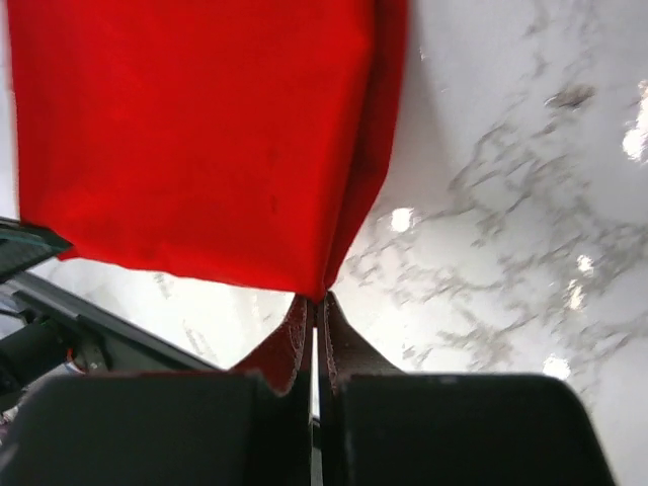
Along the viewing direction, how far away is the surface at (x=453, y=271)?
0.182 m or so.
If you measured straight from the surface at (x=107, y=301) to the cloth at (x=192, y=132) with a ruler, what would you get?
Roughly 0.268 m.
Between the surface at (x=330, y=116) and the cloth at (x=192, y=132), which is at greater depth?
The cloth at (x=192, y=132) is the farther one.
